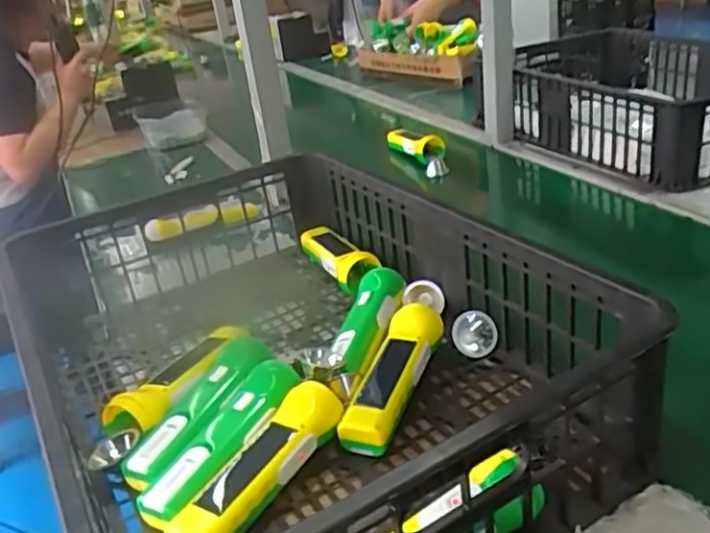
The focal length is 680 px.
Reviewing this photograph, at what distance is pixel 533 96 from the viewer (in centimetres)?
125.5

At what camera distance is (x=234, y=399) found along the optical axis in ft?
1.93

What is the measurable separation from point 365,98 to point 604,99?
987mm

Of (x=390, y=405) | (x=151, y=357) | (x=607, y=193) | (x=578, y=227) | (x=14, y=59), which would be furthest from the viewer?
(x=14, y=59)

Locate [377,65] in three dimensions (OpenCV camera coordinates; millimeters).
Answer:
(67, -585, 1979)

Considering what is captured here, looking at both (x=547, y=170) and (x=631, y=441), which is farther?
(x=547, y=170)

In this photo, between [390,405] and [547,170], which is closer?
[390,405]

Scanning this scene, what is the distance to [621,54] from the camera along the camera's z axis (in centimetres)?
164.4

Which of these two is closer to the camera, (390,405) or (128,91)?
(390,405)

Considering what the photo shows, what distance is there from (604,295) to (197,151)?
1.11 meters

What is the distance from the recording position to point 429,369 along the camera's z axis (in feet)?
2.15

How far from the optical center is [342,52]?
2.46 m

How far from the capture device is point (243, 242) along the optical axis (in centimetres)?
102.0

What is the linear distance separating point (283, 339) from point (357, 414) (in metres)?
0.21

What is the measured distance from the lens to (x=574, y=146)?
45.84 inches

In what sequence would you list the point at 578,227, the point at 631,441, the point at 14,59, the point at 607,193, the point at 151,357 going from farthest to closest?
the point at 14,59
the point at 578,227
the point at 607,193
the point at 151,357
the point at 631,441

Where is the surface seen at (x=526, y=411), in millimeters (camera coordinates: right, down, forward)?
(99, 83, 389)

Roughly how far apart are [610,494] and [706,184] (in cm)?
66.6

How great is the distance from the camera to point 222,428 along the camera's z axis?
56.0 centimetres

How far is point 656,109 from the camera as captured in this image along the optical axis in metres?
0.96

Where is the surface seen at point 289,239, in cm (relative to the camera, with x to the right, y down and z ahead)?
(-9.7, -4.0, 101.8)

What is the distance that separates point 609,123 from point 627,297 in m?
0.66

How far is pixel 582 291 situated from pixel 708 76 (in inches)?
41.10
